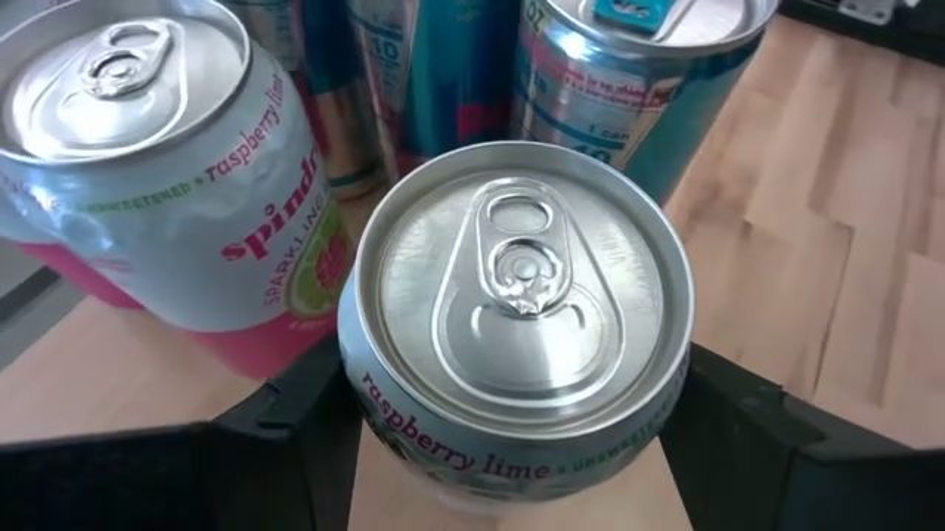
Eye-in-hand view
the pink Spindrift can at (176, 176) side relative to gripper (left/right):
left
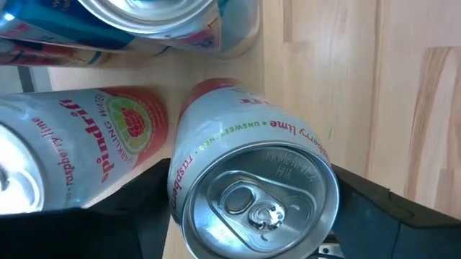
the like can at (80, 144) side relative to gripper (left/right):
left
